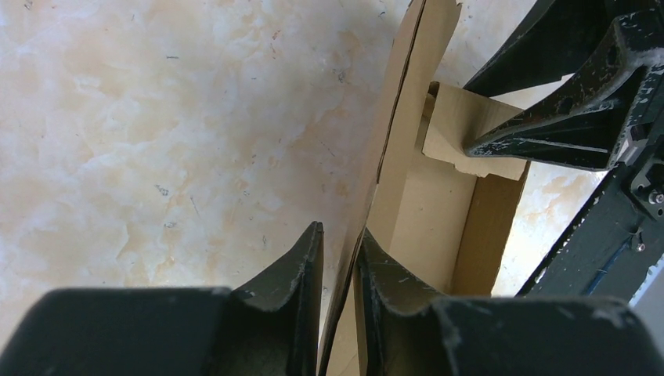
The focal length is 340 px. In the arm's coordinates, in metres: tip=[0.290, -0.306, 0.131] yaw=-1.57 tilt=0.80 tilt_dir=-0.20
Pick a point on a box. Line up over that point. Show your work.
Box: at (436, 197)
Going straight down, the gripper lands at: (307, 200)
Offset right in the picture ≈ 0.111 m
Offset up in the picture ≈ 0.000 m
Picture right, in the arm's axes = (cos(yaw), sin(yaw)) = (cos(-1.57), sin(-1.57)) = (0.001, -1.000)
Picture up, in the arm's axes = (-sin(yaw), cos(yaw)) = (1.000, 0.001)
Move = offset right × picture right + offset up × picture up = 0.111 × (0.001, -1.000) + 0.000 × (1.000, 0.001) = (0.000, -0.111) m
Goal = tip + move = (0.290, -0.306) + (0.000, -0.111) = (0.290, -0.417) m
Length of the move = √(0.000² + (-0.111)²) = 0.111 m
Lined up before the move (within 0.02 m)? 0.111 ≥ 0.02, so no
